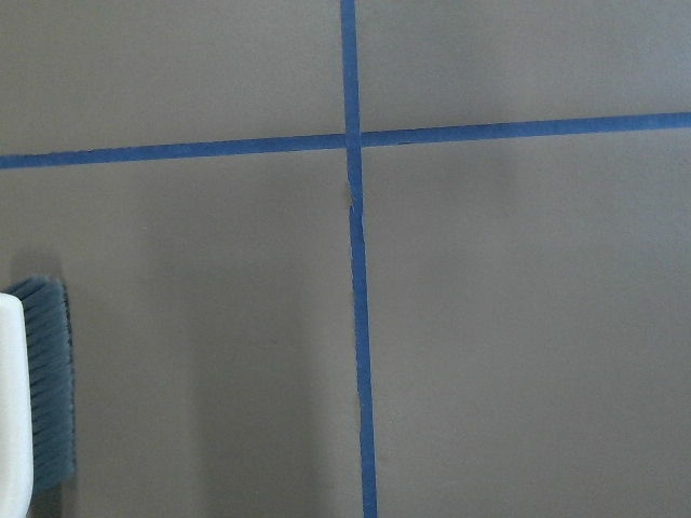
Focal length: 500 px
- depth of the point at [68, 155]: 35.8 cm
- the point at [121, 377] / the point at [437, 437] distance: 23.1 cm
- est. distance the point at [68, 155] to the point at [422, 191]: 25.4 cm
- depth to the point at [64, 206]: 36.0 cm
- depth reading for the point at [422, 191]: 34.3 cm
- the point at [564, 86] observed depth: 33.4 cm
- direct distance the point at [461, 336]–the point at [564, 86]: 18.2 cm
